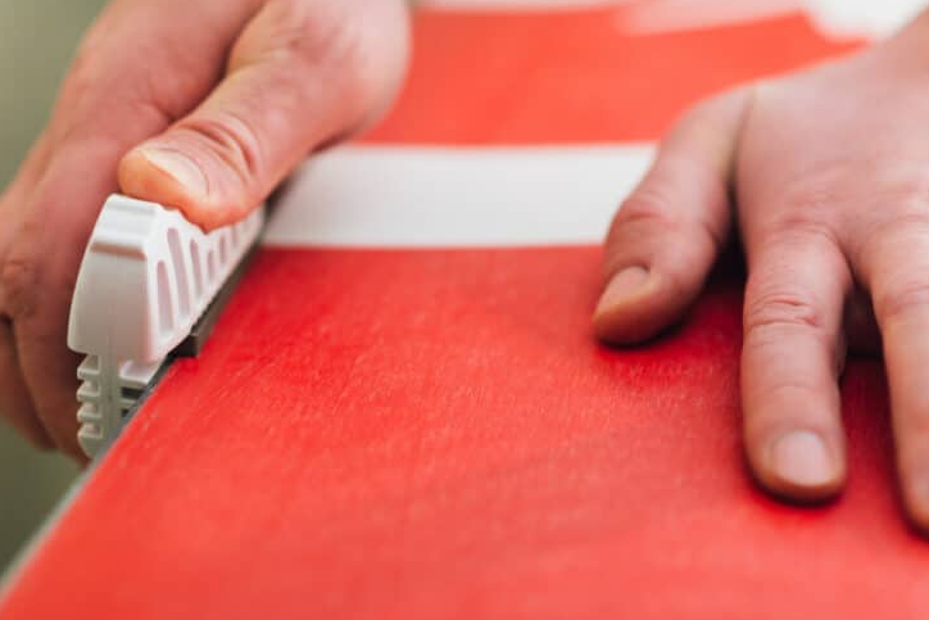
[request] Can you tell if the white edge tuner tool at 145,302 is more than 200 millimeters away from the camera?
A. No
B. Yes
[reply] B
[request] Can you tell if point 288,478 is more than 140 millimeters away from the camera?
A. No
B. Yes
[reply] B
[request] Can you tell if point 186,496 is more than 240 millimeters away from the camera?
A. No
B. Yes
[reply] B
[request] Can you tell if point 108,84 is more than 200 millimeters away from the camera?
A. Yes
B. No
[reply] A
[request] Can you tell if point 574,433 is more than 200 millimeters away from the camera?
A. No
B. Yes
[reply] B
